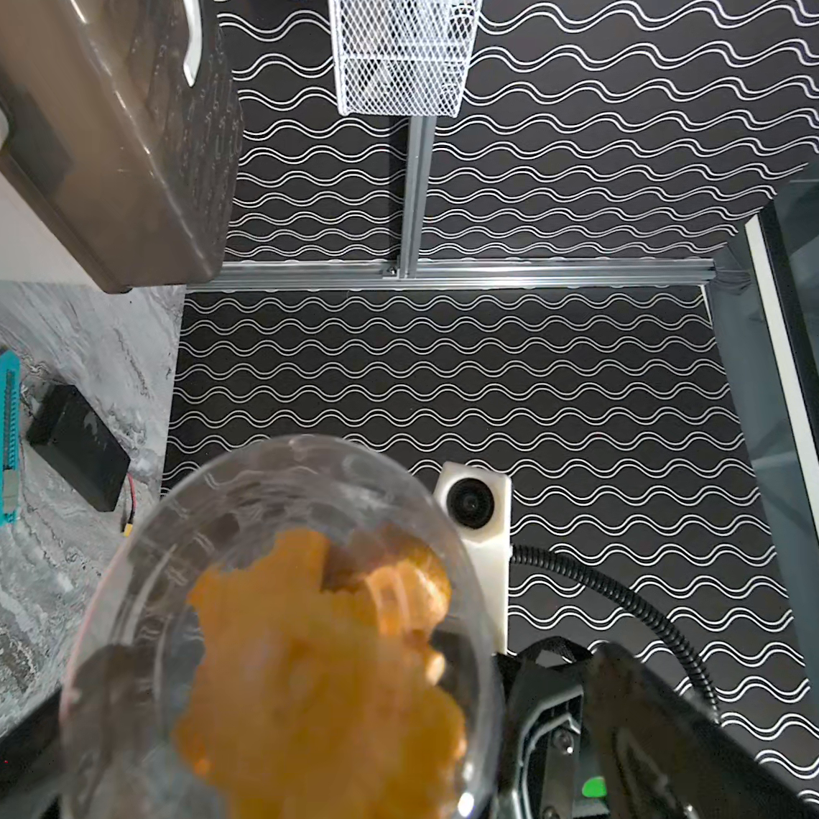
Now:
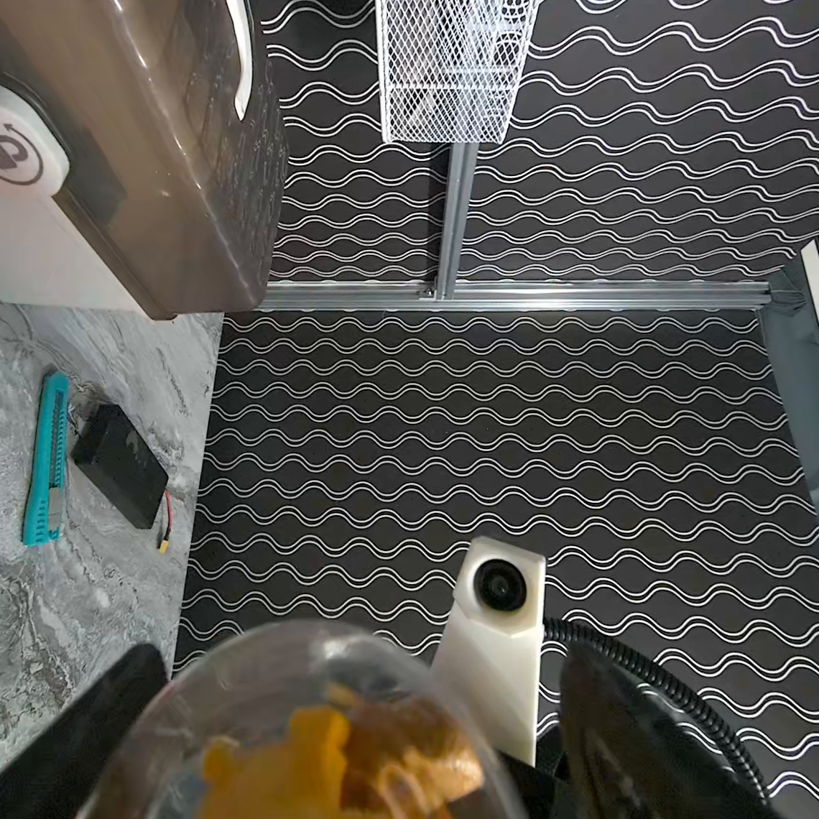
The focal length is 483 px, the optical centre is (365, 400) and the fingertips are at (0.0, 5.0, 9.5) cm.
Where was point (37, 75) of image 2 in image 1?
out of view
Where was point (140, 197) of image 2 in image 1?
[88, 168]
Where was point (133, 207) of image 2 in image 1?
[81, 176]
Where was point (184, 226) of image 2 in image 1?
[135, 195]
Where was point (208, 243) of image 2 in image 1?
[160, 212]
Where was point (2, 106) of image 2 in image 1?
out of view
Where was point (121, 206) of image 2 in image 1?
[67, 175]
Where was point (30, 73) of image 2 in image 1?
out of view
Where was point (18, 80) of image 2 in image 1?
out of view
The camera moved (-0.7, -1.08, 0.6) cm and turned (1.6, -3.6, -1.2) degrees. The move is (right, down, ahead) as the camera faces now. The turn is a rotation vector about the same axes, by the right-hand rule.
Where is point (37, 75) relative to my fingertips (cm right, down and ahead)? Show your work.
Match in image 1: out of view, so can't triangulate
Depth by eye ≈ 20.6 cm
Right of the camera ≈ -14.0 cm
Down from the camera ≈ -13.0 cm
From the fingertips = (right, down, depth) − fingertips = (-14.0, -13.0, 20.6) − (0.0, 5.0, 9.5) = (-14.0, -18.0, 11.1) cm
If I closed now, would that point be between the fingertips? no
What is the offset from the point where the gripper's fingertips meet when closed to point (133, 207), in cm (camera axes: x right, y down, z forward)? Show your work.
Match in image 1: (81, 176)
Lens distortion: small, but non-square pixels can throw off triangulation
Depth by eye ≈ 26.9 cm
Right of the camera ≈ -12.9 cm
Down from the camera ≈ -10.0 cm
From the fingertips = (right, down, depth) − fingertips = (-12.9, -10.0, 26.9) − (0.0, 5.0, 9.5) = (-12.9, -15.0, 17.4) cm
If I closed now, would that point be between the fingertips? no
